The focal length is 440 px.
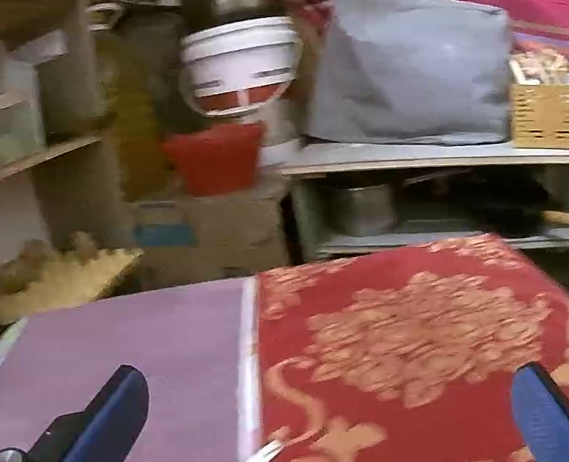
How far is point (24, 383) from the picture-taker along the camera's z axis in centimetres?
43.3

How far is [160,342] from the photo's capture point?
1.554ft

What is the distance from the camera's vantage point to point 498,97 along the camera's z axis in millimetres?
813

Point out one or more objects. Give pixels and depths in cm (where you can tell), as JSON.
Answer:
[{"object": "small white scrap", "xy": [261, 457], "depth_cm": 30.2}, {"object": "grey bag", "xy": [406, 68], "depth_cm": 86.4}, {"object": "purple cloth", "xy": [140, 435]}]

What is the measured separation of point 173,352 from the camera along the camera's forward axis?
1.489 feet

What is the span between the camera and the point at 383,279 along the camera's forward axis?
0.524m

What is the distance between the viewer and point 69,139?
2.685ft

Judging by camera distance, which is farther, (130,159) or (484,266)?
(130,159)

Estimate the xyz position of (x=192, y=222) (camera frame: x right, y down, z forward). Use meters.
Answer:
(-0.187, -0.019, 0.894)

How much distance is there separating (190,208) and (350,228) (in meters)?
0.373

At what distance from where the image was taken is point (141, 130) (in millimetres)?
1052

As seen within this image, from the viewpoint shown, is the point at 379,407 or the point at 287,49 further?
the point at 287,49

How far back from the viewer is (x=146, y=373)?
425mm

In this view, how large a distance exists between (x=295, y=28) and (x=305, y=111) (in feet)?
0.785

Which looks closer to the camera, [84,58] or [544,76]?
[544,76]

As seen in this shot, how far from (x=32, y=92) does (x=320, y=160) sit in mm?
656

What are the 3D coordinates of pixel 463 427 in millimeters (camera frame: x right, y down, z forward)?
(130, 146, 287)

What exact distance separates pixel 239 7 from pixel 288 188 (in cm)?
47.5
